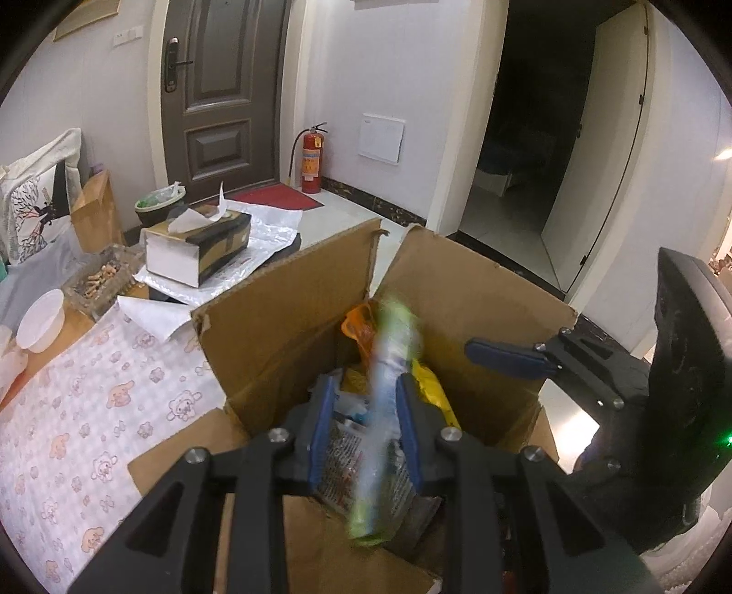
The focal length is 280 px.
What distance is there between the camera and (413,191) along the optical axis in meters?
1.480

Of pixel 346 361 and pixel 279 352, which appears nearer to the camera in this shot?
pixel 279 352

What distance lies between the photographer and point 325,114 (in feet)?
5.168

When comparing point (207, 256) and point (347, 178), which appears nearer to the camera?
point (207, 256)

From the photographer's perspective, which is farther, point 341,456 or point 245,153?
point 245,153

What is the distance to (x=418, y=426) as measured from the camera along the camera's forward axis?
8.4 cm

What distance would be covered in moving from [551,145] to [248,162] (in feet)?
8.416

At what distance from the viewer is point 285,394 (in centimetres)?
18.9

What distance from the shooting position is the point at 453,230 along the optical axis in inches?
64.37

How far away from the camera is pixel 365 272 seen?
0.645 ft

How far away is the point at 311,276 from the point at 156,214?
50.40 inches

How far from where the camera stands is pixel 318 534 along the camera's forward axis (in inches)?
3.80

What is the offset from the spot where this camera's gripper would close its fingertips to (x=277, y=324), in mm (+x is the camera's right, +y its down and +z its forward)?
(-47, -26, 15)

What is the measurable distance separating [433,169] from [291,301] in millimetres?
1441

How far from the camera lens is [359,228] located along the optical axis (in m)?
0.162

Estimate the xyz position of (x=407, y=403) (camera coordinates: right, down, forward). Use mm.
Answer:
(16, 34, 98)

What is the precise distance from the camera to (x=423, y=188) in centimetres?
142.7

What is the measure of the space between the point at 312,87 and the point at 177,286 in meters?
1.910

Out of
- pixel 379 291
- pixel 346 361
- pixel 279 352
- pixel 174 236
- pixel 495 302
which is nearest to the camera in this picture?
pixel 279 352

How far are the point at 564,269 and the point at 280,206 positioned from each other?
1.827 meters

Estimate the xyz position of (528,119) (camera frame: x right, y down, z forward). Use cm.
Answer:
(147.2, -171.6, 177.3)

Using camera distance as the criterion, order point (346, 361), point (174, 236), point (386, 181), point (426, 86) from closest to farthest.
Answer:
point (346, 361) → point (174, 236) → point (426, 86) → point (386, 181)

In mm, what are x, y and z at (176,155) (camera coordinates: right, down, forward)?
(-1220, -995, 1303)

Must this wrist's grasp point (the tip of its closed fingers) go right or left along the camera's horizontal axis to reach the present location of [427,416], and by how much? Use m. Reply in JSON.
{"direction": "right", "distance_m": 0.021}

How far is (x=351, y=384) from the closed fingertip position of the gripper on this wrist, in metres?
0.090

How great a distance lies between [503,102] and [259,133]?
2.161 metres

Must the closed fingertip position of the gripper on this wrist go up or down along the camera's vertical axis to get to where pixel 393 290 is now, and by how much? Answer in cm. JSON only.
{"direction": "up", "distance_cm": 4.9}
